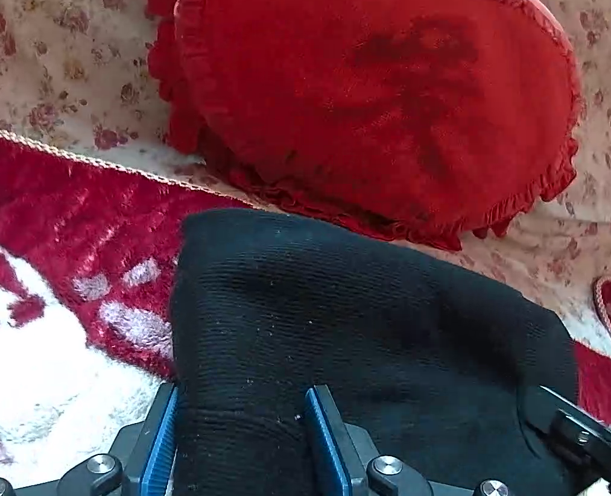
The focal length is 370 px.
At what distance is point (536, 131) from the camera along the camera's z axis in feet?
0.911

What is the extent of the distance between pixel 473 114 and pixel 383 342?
8.41 inches

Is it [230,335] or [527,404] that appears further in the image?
[527,404]

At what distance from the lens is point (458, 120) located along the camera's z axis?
0.260 m

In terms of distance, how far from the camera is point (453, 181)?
0.962 feet

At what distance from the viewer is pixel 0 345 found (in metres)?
0.123

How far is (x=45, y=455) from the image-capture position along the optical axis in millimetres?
100

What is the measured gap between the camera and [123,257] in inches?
6.92

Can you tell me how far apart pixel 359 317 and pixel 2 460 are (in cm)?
15.5

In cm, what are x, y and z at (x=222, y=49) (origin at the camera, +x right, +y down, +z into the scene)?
(-5.0, -13.9, 22.6)

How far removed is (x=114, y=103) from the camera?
0.309 m

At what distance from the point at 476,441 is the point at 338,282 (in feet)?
0.299

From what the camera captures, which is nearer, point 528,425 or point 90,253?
point 528,425

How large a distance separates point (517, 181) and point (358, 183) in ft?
0.538

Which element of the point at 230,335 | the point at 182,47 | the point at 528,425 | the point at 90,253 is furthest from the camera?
the point at 182,47

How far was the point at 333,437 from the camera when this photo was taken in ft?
0.279

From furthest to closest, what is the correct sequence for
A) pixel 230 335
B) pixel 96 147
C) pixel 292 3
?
pixel 96 147, pixel 292 3, pixel 230 335

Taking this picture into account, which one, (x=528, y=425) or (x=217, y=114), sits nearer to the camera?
(x=528, y=425)

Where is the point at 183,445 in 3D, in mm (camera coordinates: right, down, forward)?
(-34, 56, 90)

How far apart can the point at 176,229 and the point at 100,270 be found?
49 mm

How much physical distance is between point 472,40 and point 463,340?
219 millimetres

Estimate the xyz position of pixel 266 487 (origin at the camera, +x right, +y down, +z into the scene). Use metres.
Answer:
(-0.009, 0.066, 0.087)

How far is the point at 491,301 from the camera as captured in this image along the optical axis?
15.8cm
